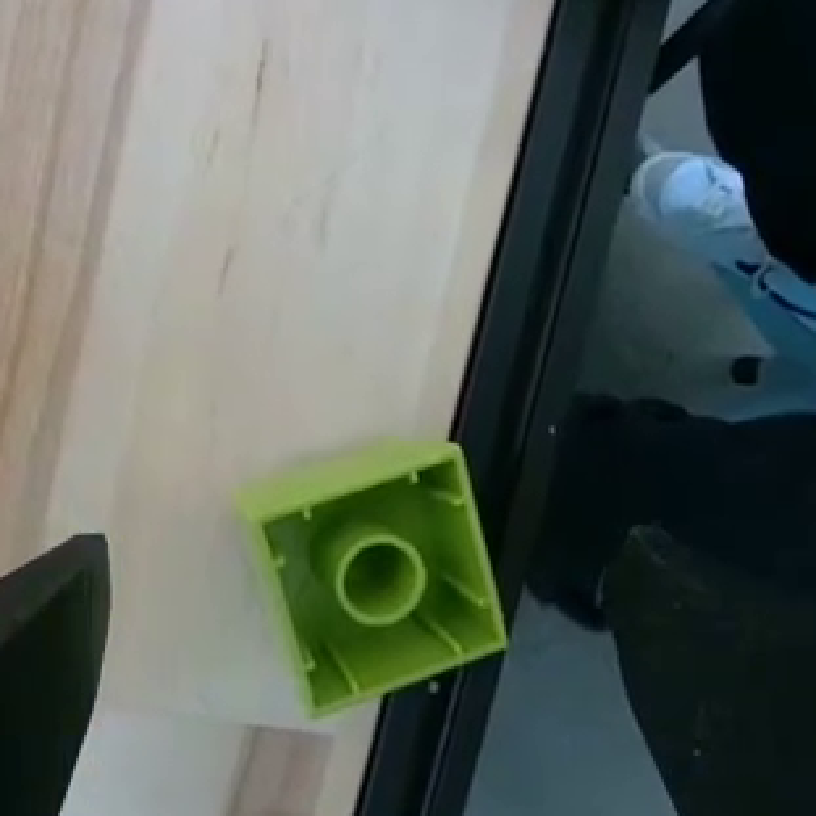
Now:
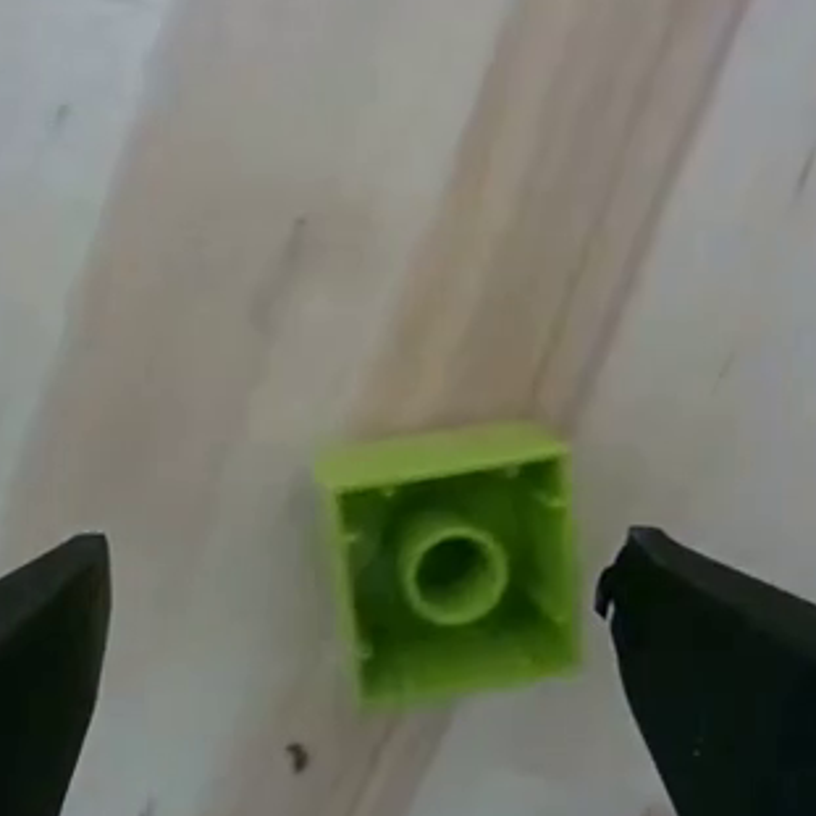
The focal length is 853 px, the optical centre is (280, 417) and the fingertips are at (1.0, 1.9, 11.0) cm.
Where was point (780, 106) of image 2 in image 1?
[225, 1]
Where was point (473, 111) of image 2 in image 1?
out of view
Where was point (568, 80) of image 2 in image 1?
out of view
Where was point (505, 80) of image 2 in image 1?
out of view
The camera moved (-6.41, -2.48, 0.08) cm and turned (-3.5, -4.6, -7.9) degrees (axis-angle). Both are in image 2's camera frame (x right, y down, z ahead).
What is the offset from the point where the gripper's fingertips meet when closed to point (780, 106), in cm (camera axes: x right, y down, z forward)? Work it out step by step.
In image 1: (225, 1)
Lens distortion: small
With the camera's turn undone = (225, 1) rotated by (3.5, 4.6, 7.9) degrees = (356, -65)
Disparity in x = 356 - 780 = -424 px
Pixels from centre = 356 - 280 = 76 px
Depth = (focal length * move right - pixels from centre * move ahead) / disparity = (853 * (-6.41) - 76 * 0.08) / (-424) = (-5467.73 - 6.08) / (-424) = -5473.81 / (-424) = 12.9 cm
Right of the camera ~ 7.7 cm
Down from the camera ~ -4.8 cm
Offset = (right, down, depth) - fingertips = (7.7, -4.8, 12.9) - (1.0, 1.9, 11.0) = (6.7, -6.7, 1.9) cm
Between the fingers? no
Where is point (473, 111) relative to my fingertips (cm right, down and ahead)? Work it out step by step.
In image 1: out of view, so can't triangulate
Depth by eye ~ 12.1 cm
Right of the camera = (x - centre x) * depth / focal length = (473 - 280) * 12.1 / 853 = 2.7 cm
Down from the camera = (y - centre y) * depth / focal length = (111 - 417) * 12.1 / 853 = -4.3 cm
Offset = (right, down, depth) - fingertips = (2.7, -4.3, 12.1) - (1.0, 1.9, 11.0) = (1.7, -6.2, 1.1) cm
Between the fingers? no
